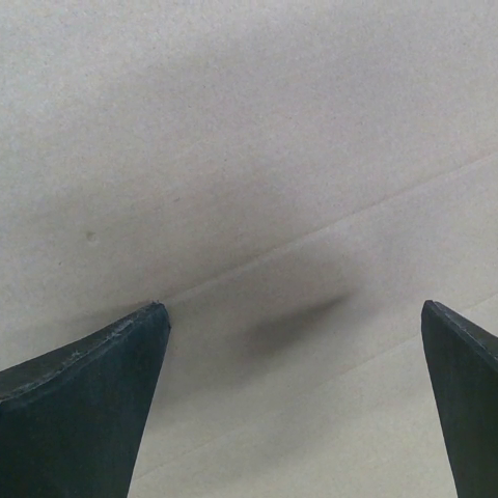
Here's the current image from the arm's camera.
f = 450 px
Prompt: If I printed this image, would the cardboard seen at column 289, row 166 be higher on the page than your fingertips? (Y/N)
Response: Y

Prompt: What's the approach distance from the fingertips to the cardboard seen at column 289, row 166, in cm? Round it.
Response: approximately 4 centimetres

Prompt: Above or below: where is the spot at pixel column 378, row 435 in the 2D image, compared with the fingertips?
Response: below

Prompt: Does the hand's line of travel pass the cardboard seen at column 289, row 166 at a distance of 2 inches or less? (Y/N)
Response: Y

